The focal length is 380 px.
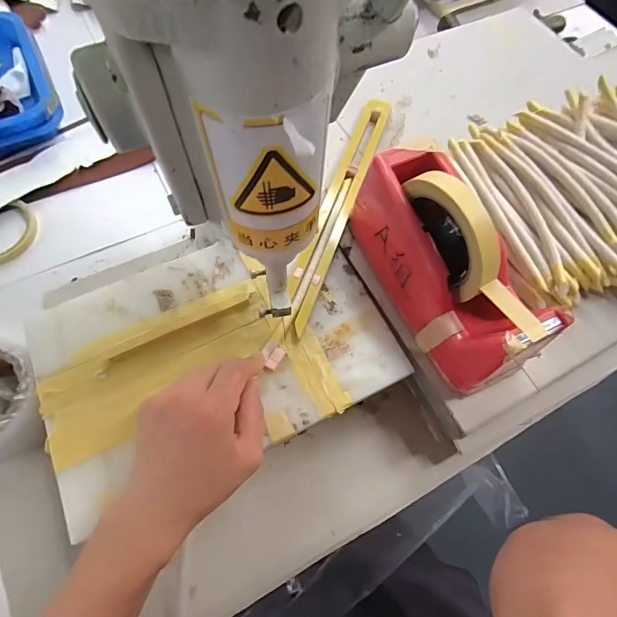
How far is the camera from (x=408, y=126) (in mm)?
452

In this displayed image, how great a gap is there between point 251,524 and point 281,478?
47mm

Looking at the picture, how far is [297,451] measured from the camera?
371 mm

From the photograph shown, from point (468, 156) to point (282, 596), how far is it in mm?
509

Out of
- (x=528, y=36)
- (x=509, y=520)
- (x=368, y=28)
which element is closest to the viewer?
(x=368, y=28)

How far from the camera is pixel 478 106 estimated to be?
0.472 m

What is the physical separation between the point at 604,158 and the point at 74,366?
521 mm

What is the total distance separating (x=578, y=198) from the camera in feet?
1.175

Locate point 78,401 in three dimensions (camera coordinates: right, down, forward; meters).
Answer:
(-0.192, 0.077, 0.320)

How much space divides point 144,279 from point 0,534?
0.249m

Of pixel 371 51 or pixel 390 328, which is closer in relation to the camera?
pixel 371 51

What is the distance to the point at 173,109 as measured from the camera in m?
0.141

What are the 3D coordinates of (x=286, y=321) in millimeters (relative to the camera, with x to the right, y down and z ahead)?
(-20, 11, 346)

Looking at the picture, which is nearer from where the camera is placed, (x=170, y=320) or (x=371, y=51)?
(x=371, y=51)

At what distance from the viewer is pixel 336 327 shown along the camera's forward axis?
35.3 cm

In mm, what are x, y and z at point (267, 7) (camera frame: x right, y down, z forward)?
(-11, -81, 103)

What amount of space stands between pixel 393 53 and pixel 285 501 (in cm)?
35.7

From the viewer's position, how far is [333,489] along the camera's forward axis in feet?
1.186

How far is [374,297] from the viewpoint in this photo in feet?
1.202

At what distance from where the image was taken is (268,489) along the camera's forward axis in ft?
1.178

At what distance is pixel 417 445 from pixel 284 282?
0.694ft

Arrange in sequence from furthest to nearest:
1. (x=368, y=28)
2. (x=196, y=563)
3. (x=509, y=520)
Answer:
(x=509, y=520), (x=196, y=563), (x=368, y=28)

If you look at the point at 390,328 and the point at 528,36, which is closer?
the point at 390,328
